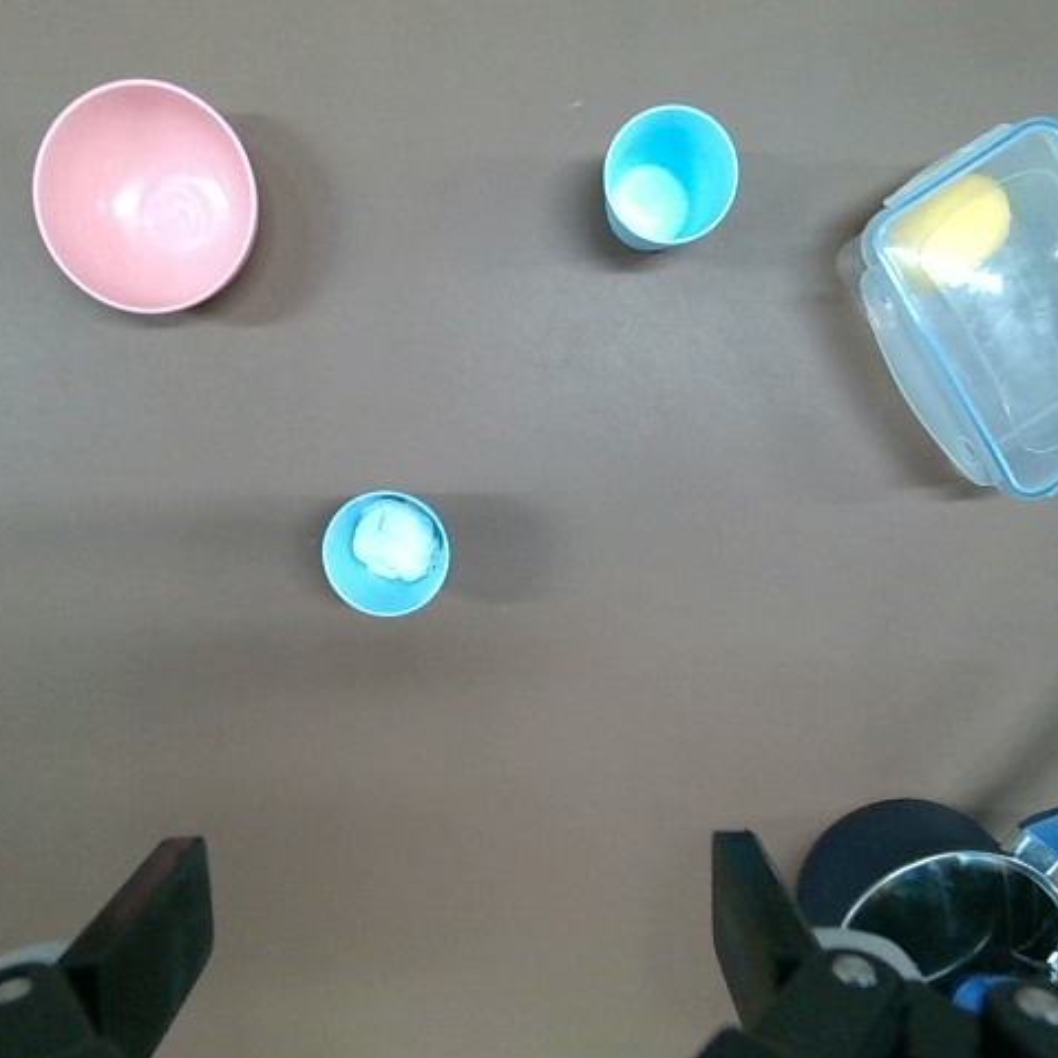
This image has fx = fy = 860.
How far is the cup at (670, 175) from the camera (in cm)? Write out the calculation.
Physical span ~ 8.9 cm
Opposite edges: (670, 104), (670, 246)
Span in pixels = 246 - 104 = 142 px
Depth = focal length * physical span / span in pixels = 860 * 8.9 / 142 = 53.9 cm
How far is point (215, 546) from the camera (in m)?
0.599
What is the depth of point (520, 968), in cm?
65.1
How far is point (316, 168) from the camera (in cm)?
56.1
